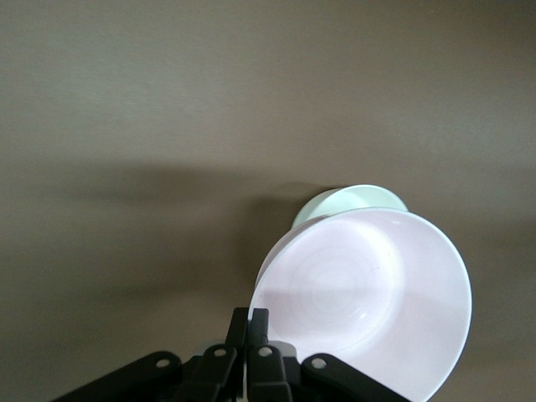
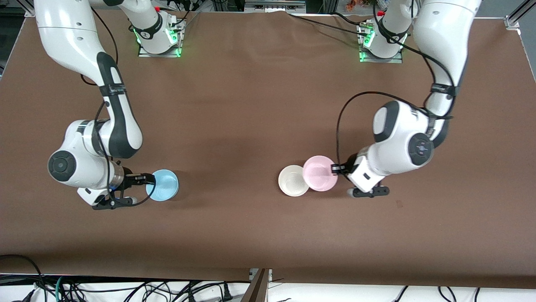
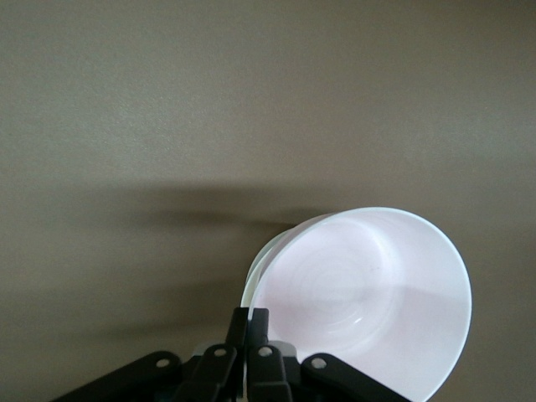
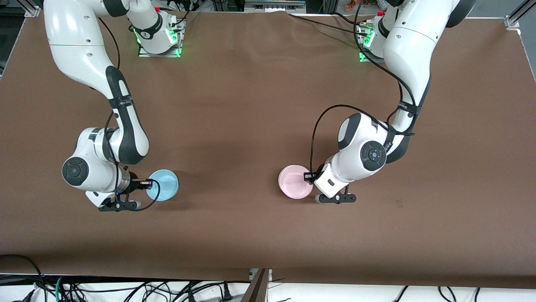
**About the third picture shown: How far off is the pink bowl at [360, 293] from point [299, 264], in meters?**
0.048

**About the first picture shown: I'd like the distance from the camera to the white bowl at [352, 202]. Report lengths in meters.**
0.301

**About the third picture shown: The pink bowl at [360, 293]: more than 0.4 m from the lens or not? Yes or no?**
No

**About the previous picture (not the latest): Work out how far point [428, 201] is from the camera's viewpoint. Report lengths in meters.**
0.274

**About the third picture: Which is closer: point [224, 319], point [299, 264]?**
point [299, 264]

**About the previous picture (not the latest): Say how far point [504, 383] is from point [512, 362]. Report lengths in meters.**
0.024

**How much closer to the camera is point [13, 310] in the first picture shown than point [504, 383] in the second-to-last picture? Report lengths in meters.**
0.083

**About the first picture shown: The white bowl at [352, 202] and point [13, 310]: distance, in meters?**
0.295

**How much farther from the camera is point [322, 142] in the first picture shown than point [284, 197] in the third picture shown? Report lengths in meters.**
0.059

